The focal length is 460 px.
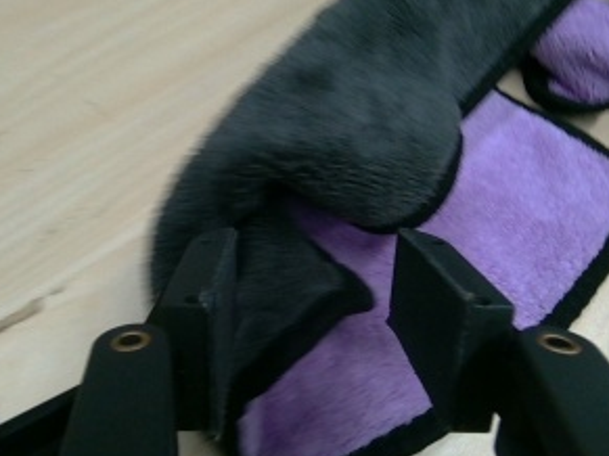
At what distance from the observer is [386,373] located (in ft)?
0.49

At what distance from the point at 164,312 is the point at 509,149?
176 millimetres

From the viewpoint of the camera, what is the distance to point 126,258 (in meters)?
0.16

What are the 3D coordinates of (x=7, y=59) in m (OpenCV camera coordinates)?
(-0.145, -0.082, 0.213)

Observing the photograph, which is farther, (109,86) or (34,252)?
(109,86)

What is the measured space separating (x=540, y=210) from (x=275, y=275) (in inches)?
5.08

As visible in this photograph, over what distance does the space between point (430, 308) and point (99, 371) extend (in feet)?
0.19

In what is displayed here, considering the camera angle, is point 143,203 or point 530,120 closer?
point 143,203

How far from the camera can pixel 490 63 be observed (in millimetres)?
195

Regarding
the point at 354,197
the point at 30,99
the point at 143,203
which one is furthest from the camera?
the point at 30,99

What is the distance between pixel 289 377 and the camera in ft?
0.48

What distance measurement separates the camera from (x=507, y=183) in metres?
0.20

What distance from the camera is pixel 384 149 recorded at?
0.438 ft

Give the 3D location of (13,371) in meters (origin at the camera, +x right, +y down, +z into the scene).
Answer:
(-0.093, 0.046, 0.138)

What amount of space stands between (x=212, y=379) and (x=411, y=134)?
0.317 feet

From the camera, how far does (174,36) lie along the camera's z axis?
23.3cm

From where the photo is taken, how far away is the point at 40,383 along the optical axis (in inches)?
5.40
